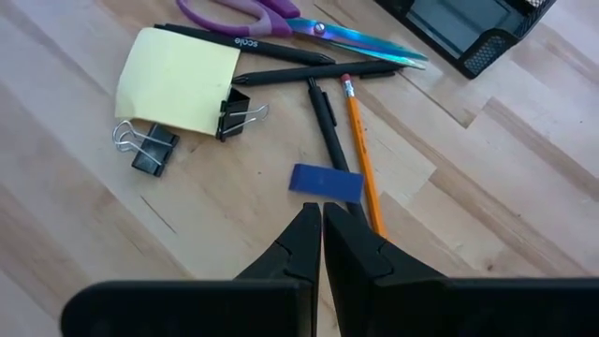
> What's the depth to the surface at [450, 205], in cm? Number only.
23
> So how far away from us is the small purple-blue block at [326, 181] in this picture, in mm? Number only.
213
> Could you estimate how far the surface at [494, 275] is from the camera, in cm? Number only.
22
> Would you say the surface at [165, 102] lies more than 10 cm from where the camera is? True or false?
True
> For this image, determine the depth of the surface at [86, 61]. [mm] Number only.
228
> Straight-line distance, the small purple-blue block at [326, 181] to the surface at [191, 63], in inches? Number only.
5
